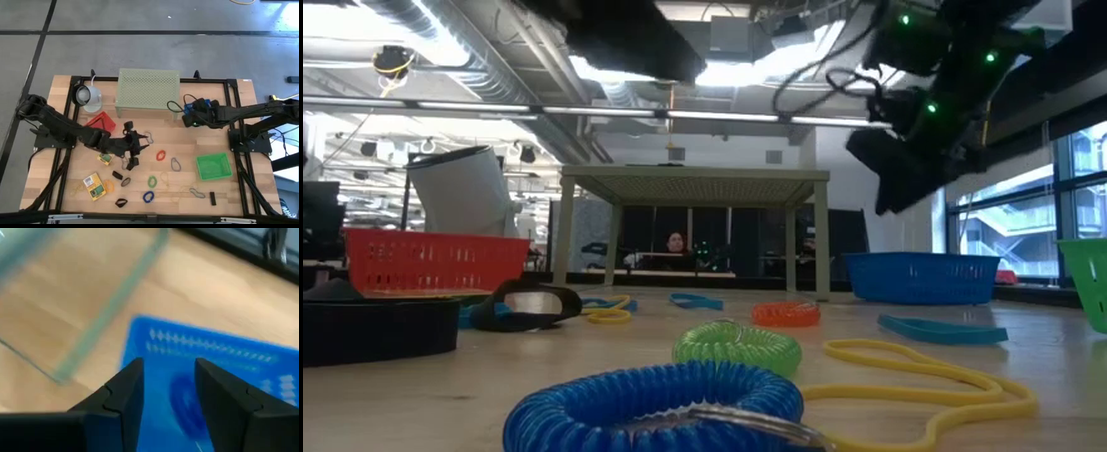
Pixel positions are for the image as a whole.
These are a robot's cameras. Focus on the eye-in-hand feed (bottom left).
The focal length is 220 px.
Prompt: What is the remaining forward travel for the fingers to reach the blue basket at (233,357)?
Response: 9.2 cm forward.

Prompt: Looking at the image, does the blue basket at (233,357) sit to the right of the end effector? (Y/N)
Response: Y.

